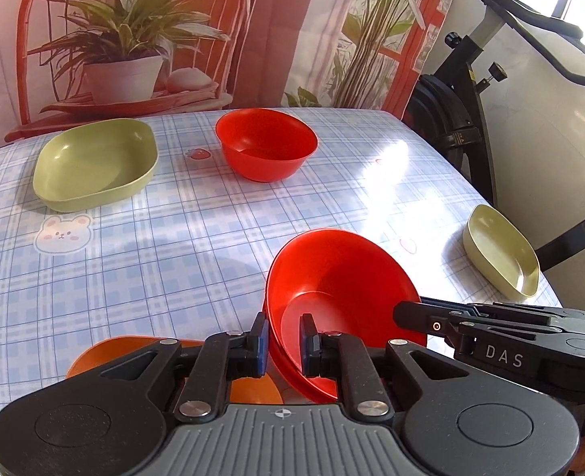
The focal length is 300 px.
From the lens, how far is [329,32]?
47.6 cm

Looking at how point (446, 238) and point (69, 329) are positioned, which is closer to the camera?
point (69, 329)

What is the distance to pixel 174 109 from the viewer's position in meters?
0.470

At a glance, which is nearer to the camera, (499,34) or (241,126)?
(241,126)

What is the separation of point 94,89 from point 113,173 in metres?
0.228

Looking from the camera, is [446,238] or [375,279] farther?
[446,238]

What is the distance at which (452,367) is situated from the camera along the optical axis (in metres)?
0.074

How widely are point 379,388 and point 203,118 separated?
15.98 inches

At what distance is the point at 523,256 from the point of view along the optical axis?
0.336 metres

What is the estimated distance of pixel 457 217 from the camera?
1.257ft

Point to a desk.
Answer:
(168,233)

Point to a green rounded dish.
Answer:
(96, 165)

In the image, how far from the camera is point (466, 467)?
0.037 metres

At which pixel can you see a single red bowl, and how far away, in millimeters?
[266, 144], 348 millimeters

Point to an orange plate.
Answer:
(100, 359)

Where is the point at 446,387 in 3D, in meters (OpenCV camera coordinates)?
(0.039, 0.037, 0.063)

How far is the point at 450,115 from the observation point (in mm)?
690

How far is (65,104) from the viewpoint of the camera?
354 millimetres

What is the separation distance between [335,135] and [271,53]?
0.685 ft

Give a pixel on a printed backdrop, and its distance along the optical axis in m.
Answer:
[136, 47], 0.350 m

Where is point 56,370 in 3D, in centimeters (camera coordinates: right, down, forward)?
(-16.3, 9.0, 14.8)

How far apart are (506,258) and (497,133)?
715 millimetres

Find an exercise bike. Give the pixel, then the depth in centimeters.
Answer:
[471,96], 62.6 centimeters
